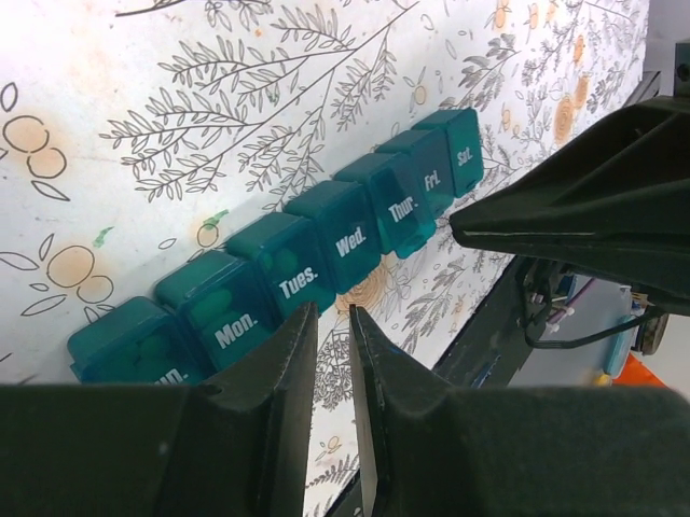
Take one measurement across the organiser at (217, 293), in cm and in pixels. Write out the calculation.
True size ≈ 2.8 cm
Opposite edges: (188, 329), (259, 276)
Size in the image = √((259 − 188)² + (329 − 276)²) = 89 px
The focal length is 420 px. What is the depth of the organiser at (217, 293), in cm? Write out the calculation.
Distance = focal length × true size / size in the image = 420 × 2.8 / 89 = 13.2 cm
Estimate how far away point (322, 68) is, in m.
0.167
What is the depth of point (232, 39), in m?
0.138
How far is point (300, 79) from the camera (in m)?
0.160
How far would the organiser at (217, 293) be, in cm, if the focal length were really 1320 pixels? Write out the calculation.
Distance = focal length × true size / size in the image = 1320 × 2.8 / 89 = 41.5 cm
